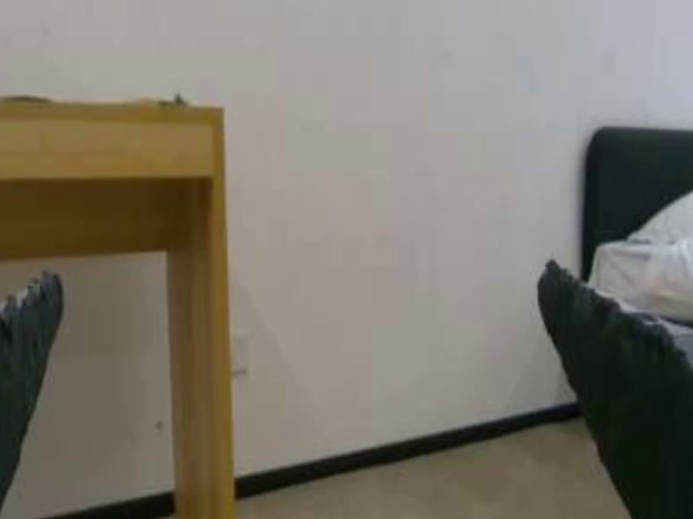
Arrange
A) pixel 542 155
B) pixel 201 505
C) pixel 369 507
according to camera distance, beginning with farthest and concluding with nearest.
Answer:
pixel 542 155
pixel 369 507
pixel 201 505

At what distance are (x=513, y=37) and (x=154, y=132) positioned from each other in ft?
4.795

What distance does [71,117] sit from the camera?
3.494 feet

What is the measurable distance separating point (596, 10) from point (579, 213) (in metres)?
0.570

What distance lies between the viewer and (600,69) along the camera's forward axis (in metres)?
2.409

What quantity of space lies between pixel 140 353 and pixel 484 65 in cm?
136.2

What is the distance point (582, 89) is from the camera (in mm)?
2365

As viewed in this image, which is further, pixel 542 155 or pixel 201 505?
pixel 542 155

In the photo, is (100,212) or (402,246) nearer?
(100,212)

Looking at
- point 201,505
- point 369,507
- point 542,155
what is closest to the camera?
point 201,505

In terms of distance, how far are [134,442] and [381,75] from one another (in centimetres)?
112.8

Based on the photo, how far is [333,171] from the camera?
1833 millimetres

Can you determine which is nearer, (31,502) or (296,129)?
(31,502)

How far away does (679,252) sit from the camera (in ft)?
7.150

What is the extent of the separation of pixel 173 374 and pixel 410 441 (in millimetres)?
877

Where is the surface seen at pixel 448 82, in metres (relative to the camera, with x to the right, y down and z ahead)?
(0.325, -0.439, 2.045)

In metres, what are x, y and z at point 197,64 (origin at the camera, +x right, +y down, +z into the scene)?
(-0.413, -0.405, 1.600)

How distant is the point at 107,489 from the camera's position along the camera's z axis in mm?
1491

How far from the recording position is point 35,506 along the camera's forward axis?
139.6 centimetres

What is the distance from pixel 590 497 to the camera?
176.0cm

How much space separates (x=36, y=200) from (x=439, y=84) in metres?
1.299

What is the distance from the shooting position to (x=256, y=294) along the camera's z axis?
1705mm

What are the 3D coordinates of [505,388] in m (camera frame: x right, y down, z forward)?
(0.559, 0.352, 2.200)
